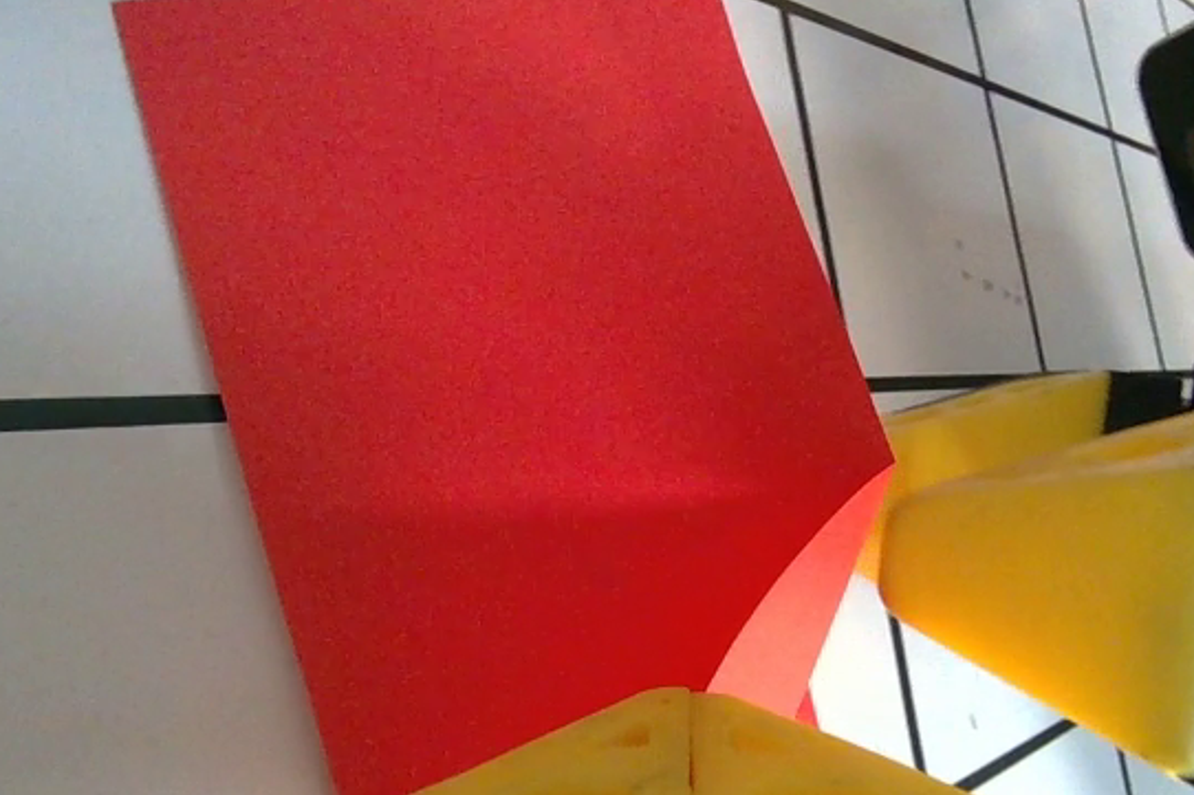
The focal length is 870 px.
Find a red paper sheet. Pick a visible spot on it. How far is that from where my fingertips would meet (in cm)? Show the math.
Where the fingertips would meet: pixel (681, 738), depth: about 9.4 cm
Red paper sheet: pixel (551, 417), depth: about 13.7 cm
Ahead = object depth - fingertip depth = 13.7 - 9.4 = 4.3 cm
Right of the fingertips: about -2.0 cm
Down from the fingertips: about -3.5 cm
Total distance = sqrt(ahead^2 + right^2 + down^2) = sqrt(4.3^2 + (-2.0)^2 + (-3.5)^2) = 5.9 cm
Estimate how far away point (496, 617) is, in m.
0.13
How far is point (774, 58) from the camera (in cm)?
21.5
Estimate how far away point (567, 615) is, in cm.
13.1
